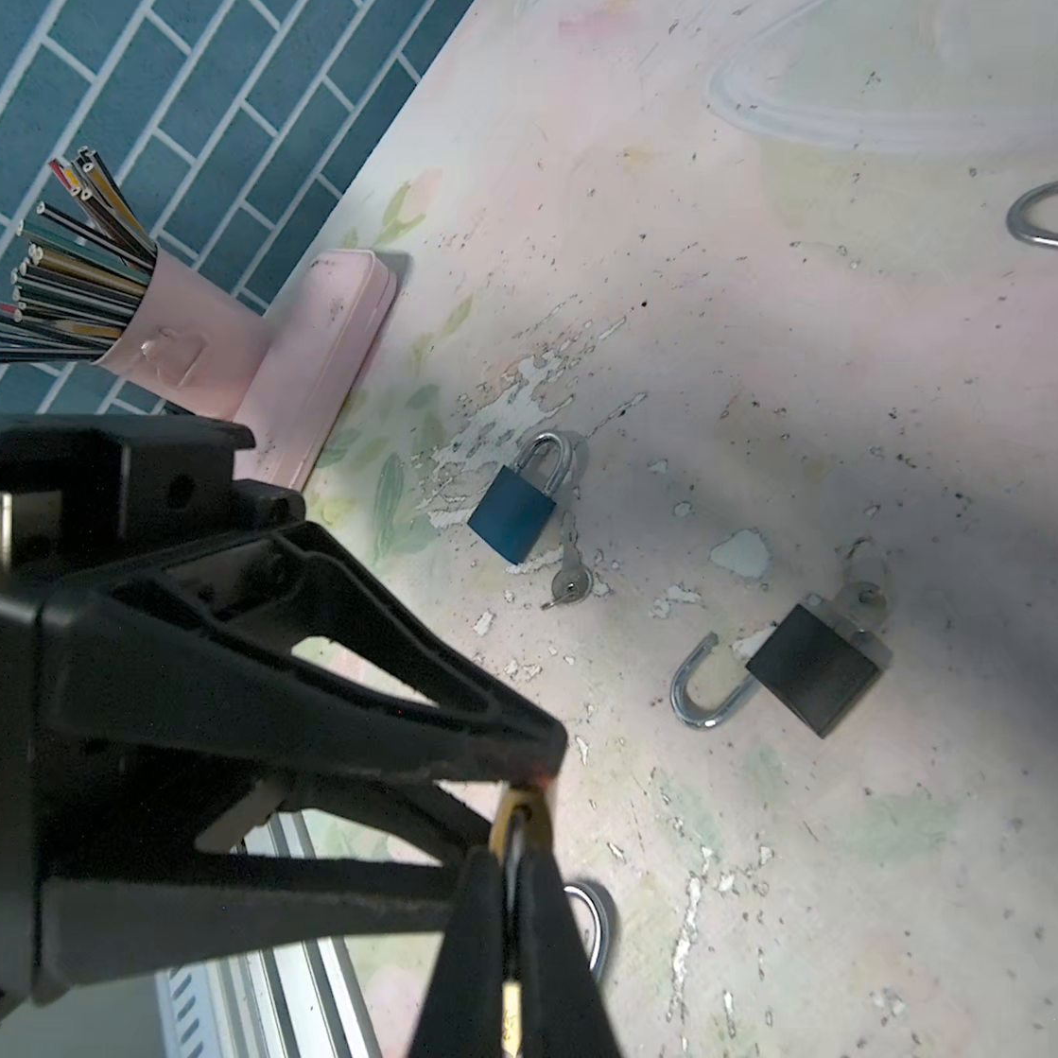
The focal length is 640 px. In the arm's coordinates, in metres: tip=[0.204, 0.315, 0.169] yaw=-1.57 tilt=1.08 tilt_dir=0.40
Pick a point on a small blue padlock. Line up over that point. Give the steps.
Small blue padlock: at (515, 508)
Going straight down, the gripper lands at: (780, 876)
Gap right in the image ≈ -0.089 m
Gap up in the image ≈ 0.146 m
Image right, in the arm's axes = (cos(yaw), sin(yaw)) = (cos(-1.57), sin(-1.57)) = (0.001, -1.000)
Image up, in the arm's axes = (-sin(yaw), cos(yaw)) = (1.000, 0.001)
Move = gap right × image right + gap up × image up = -0.089 × (0.001, -1.000) + 0.146 × (1.000, 0.001) = (0.146, 0.089) m
Target = tip + move = (0.204, 0.315) + (0.146, 0.089) = (0.350, 0.404) m
Length of the move = √(0.146² + 0.089²) = 0.171 m
Already lined up (within 0.02 m)? 0.171 ≥ 0.02, so no
